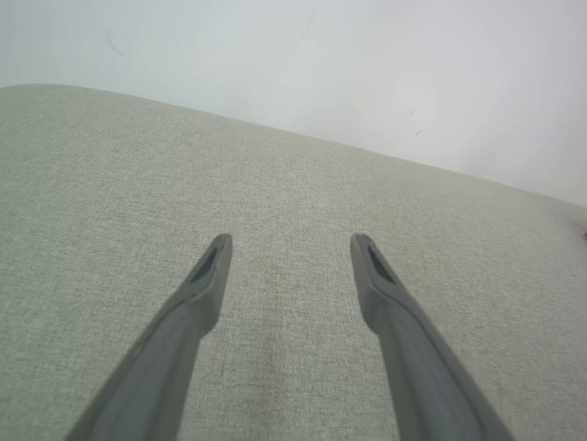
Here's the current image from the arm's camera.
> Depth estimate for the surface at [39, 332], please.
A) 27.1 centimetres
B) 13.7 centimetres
B
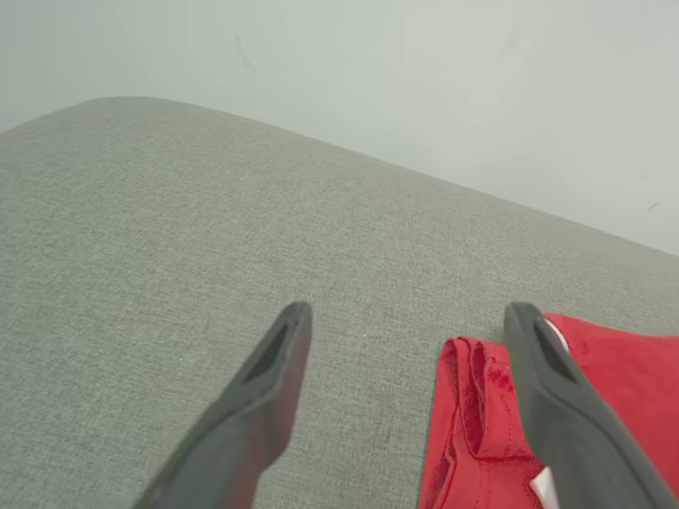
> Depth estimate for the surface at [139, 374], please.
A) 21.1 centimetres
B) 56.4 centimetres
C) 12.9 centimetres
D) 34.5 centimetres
A
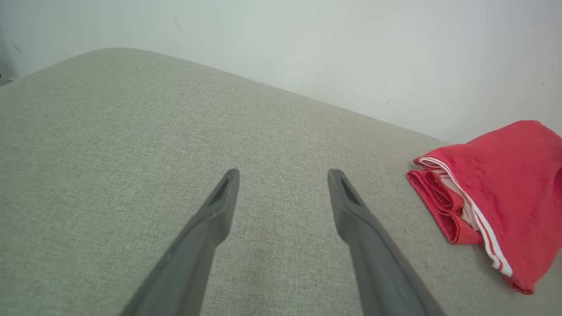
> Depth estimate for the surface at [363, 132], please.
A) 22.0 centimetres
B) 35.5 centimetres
B
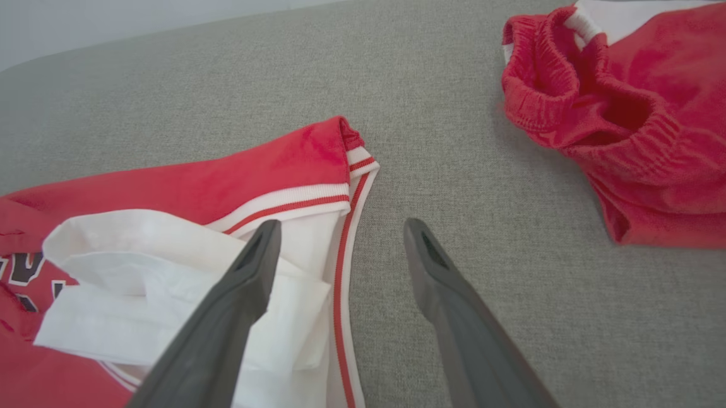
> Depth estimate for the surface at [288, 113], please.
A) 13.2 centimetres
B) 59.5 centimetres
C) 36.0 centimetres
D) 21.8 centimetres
D
